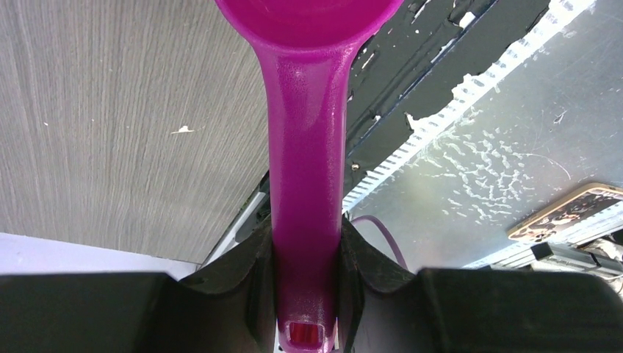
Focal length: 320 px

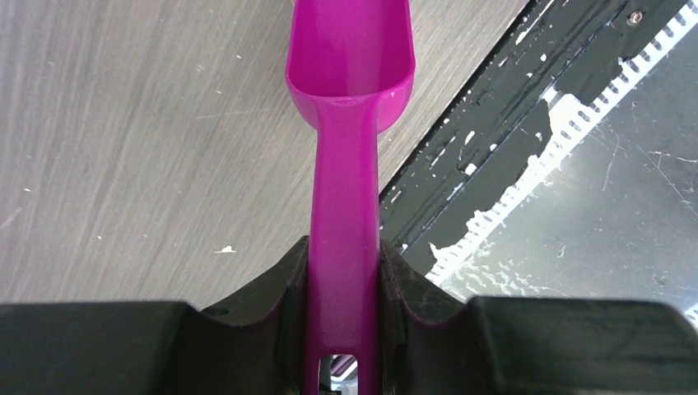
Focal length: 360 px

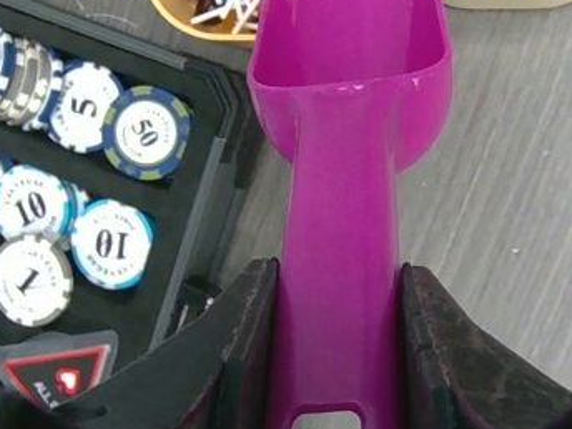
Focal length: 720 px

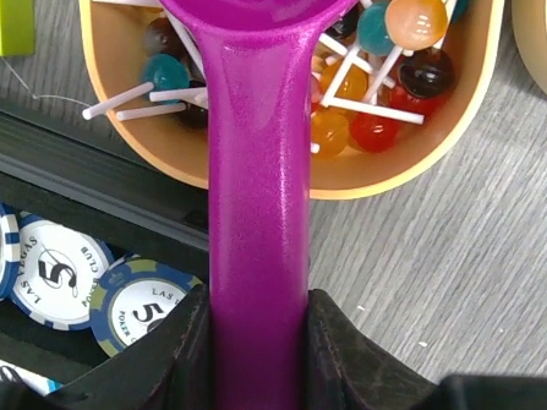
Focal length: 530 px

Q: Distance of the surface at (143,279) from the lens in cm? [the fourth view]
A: 15.3 centimetres
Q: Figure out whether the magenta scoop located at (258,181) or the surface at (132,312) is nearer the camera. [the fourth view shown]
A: the magenta scoop located at (258,181)
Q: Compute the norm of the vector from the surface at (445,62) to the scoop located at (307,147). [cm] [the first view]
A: 22.5 centimetres
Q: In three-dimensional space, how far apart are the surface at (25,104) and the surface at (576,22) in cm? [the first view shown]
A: 46.6 centimetres
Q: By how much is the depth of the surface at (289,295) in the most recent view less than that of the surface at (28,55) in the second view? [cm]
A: 16.1 centimetres
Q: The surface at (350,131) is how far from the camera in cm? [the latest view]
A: 15.8 centimetres
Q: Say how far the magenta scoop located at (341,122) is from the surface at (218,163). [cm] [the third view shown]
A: 13.9 centimetres
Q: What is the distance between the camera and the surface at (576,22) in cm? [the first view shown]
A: 24.3 centimetres
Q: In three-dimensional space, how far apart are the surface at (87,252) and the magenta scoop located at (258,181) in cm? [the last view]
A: 7.5 centimetres
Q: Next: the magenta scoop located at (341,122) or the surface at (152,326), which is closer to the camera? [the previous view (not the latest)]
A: the magenta scoop located at (341,122)
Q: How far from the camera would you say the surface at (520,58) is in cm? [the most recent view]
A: 16.3 centimetres
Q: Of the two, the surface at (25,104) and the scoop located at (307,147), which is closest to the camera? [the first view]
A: the scoop located at (307,147)
